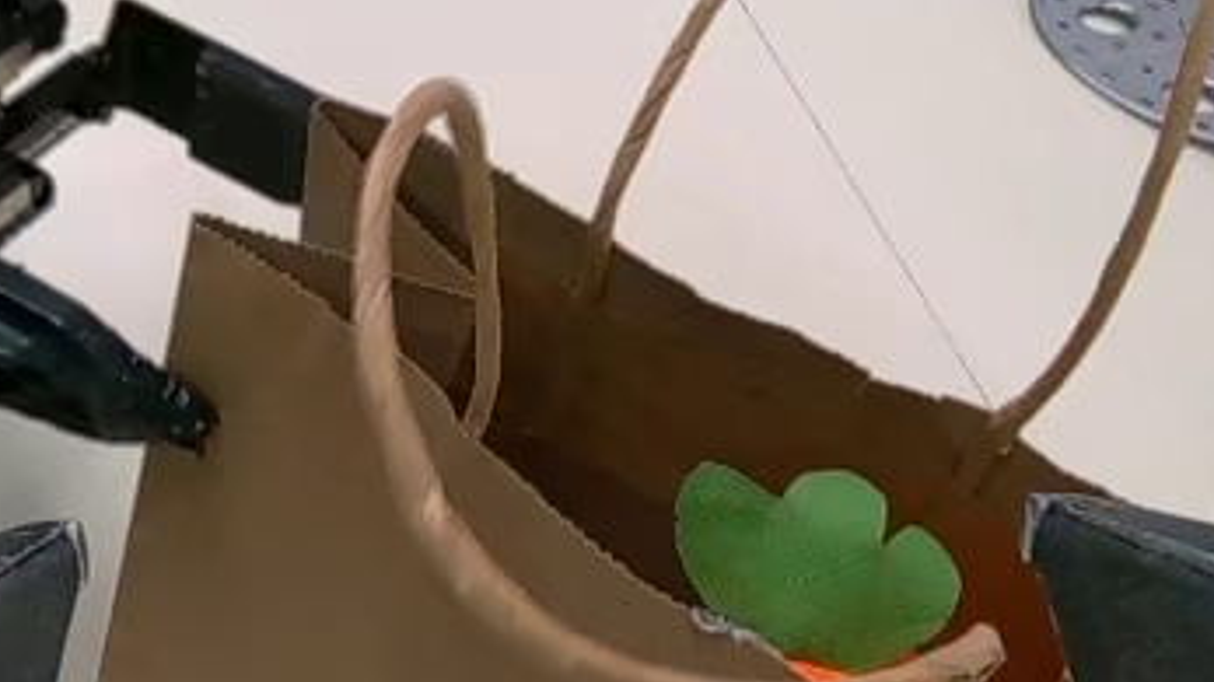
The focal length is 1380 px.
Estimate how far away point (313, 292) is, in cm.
22.1
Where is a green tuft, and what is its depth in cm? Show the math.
Pixel: (820, 557)
Opposite edges: (680, 561), (956, 575)
Span in pixels = √((956 − 680)² + (575 − 561)²) = 276 px
Real span ≈ 5.1 cm
Depth = focal length × real span ÷ span in pixels = 1380 × 5.1 ÷ 276 = 25.5 cm
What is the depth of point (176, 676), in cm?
27.6
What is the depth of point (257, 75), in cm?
27.4
